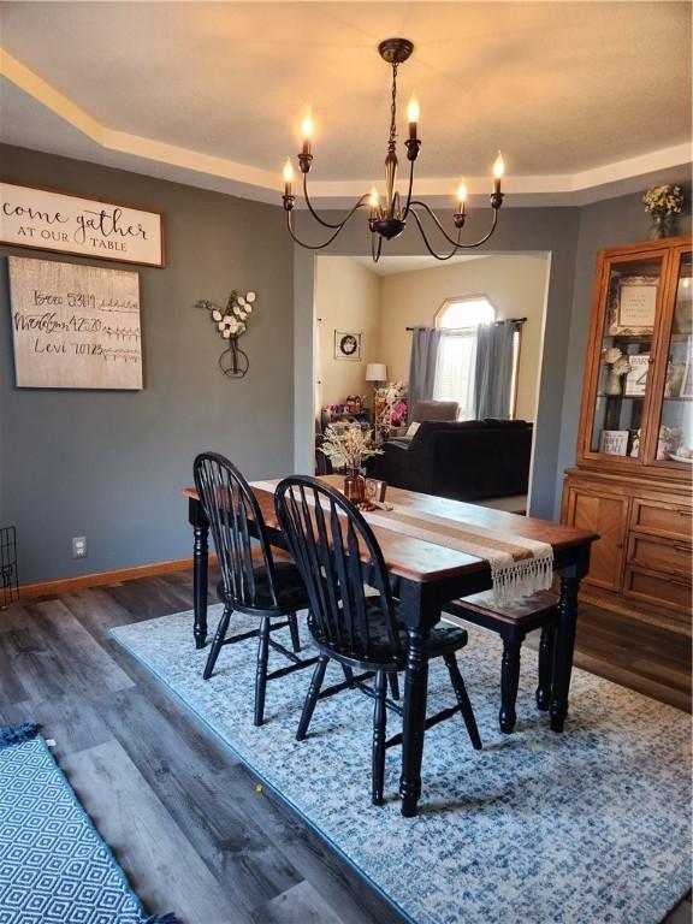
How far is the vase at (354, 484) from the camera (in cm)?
233.4
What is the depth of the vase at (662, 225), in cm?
315.8
